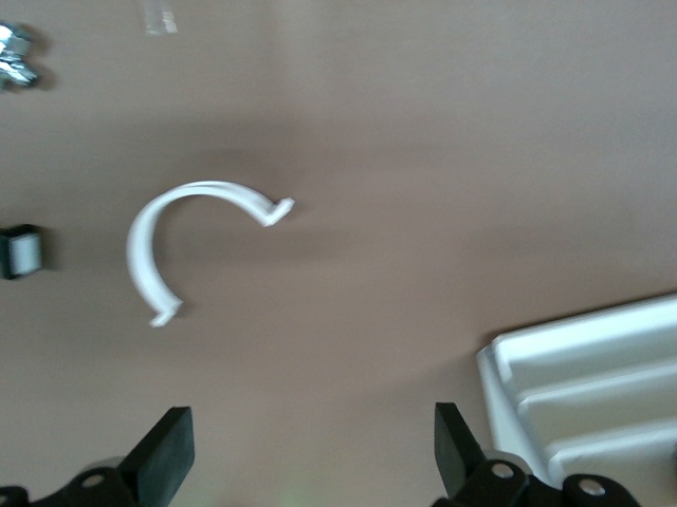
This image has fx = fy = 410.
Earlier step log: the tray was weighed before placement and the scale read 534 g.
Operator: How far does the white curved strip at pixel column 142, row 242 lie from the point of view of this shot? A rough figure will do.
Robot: It's roughly 0.42 metres from the lens.
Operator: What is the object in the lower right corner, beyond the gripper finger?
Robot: A white ridged tray
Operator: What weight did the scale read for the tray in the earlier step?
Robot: 534 g
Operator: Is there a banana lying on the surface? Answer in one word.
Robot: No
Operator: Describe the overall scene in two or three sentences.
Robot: A camera looks down on a smooth, brownish-grey surface with a white curved piece lying on it. A pale ridged tray sits at the lower right, and a shiny metallic item and a small dark block with a light face are at the left edge. Two black gripper fingers reach in from the bottom.
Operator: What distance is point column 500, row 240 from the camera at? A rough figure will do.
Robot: Roughly 0.43 metres.
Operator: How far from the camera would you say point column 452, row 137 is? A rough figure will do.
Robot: It's about 0.39 metres away.
